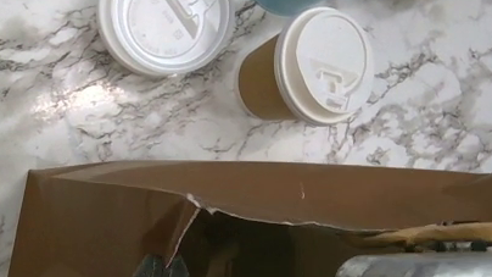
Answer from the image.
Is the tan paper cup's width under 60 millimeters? No
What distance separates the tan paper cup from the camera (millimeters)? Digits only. 347
